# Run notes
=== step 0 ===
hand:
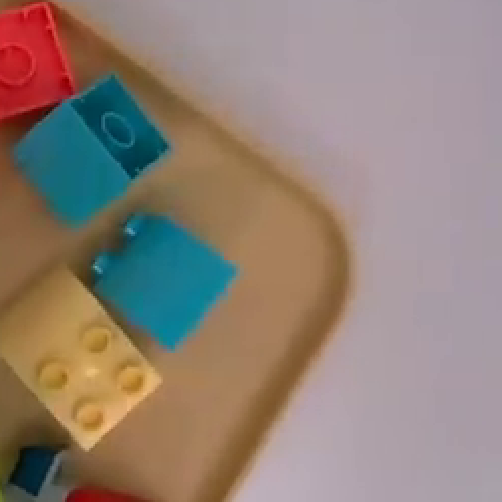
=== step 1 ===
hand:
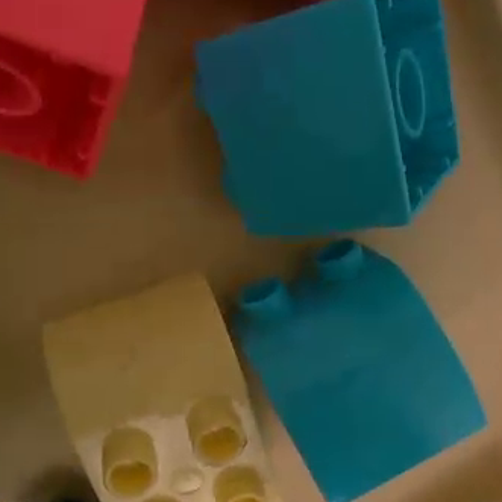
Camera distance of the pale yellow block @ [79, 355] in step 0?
Somewhere near 0.24 m.
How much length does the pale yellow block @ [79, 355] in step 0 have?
Somewhere around 0.05 m.
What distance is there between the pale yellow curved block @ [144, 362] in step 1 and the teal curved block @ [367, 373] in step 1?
roughly 0.04 m
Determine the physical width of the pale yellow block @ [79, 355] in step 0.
Just about 0.03 m.
